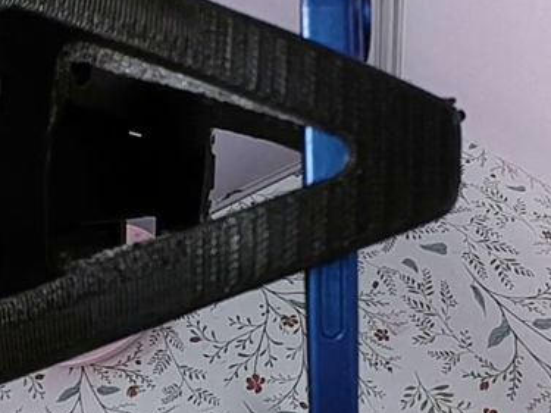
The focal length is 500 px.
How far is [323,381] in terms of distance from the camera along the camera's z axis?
69mm

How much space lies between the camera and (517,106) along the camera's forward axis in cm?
59.0

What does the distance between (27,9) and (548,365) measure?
18.63 inches

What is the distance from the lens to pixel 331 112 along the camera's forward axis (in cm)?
6.3

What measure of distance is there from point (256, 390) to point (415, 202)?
1.288ft

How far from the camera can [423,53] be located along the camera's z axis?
690 mm

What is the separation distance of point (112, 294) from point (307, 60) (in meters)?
0.038

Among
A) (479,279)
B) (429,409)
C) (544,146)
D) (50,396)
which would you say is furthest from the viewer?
(544,146)

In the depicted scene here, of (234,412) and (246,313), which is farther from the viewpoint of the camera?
(246,313)

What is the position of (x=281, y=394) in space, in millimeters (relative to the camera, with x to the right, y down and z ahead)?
(3, 163, 414)

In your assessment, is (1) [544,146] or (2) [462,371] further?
(1) [544,146]

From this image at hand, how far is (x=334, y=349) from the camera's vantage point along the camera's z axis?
69mm

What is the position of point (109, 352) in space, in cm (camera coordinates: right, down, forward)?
(-15.8, 13.3, 44.0)

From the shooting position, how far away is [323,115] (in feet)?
0.206

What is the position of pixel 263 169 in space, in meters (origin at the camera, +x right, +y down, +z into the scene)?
(-0.017, -0.054, 0.732)

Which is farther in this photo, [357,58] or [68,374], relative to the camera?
[68,374]

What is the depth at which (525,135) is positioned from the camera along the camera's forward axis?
1.964 ft

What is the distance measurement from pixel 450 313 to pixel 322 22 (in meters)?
0.444

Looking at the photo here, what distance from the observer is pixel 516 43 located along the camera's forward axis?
21.73 inches

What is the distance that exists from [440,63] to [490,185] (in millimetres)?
196

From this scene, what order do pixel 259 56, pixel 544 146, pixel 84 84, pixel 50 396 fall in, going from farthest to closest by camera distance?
pixel 544 146 → pixel 50 396 → pixel 84 84 → pixel 259 56

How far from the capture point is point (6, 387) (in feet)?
1.447
